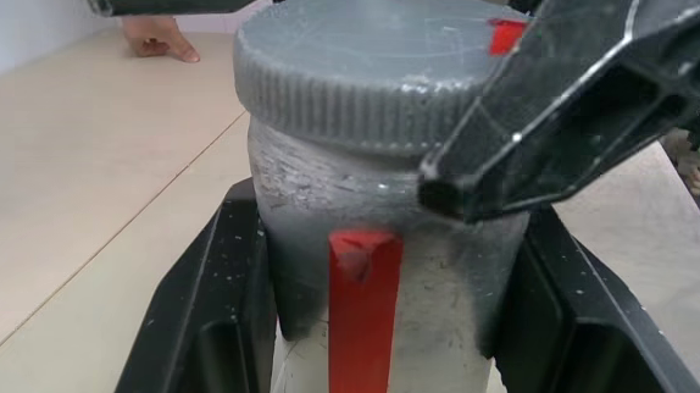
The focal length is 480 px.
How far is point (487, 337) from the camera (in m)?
0.07
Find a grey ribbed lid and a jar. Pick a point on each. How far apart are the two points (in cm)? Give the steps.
Grey ribbed lid: pixel (377, 64), depth ≈ 5.6 cm
Jar: pixel (377, 264), depth ≈ 6.1 cm
Gap across the image ≈ 2.4 cm
Depth gap = 6.1 − 5.6 = 0.5 cm
Total distance = √(gap across the image² + depth gap²) = √(2.4² + 0.5²) = 2.5 cm
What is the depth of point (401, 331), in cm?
6.8
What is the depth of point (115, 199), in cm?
38.1
